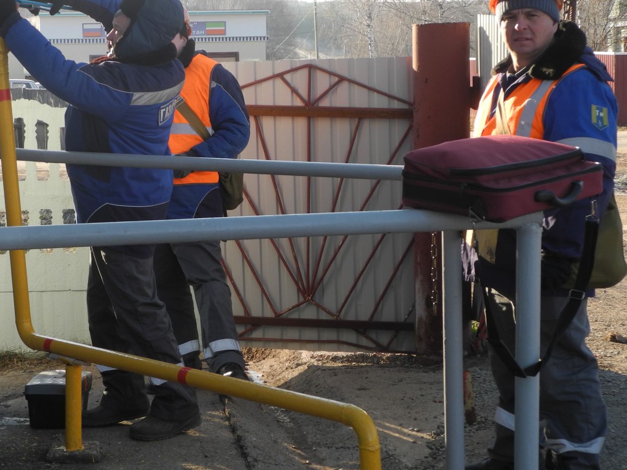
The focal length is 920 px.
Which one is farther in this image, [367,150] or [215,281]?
[367,150]

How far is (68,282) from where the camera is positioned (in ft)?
18.7

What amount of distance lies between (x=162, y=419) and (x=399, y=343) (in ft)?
7.72

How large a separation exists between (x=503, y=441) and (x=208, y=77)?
2300mm

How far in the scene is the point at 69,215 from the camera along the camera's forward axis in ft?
18.5

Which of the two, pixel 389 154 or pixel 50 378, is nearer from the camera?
pixel 50 378

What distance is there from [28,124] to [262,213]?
1.56m

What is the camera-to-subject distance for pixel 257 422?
4.16 m

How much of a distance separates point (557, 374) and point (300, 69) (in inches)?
113

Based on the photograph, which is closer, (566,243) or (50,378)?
(566,243)

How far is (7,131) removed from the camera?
3123mm

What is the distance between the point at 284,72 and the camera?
18.2 feet

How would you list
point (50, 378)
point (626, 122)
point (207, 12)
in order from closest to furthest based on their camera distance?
point (50, 378)
point (626, 122)
point (207, 12)

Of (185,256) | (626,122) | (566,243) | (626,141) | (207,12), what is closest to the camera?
(566,243)

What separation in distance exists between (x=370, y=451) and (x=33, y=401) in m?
1.73

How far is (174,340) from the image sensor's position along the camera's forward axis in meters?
3.65

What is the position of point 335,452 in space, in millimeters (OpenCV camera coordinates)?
(96, 950, 4069)

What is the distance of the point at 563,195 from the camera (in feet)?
7.99

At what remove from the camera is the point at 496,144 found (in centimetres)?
249

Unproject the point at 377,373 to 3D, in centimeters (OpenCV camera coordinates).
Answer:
(35, 76, 517)

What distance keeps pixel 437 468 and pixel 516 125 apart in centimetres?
143

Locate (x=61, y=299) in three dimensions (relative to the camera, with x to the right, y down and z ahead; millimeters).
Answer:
(-1579, 407, 5713)

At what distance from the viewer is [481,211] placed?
2.31 m
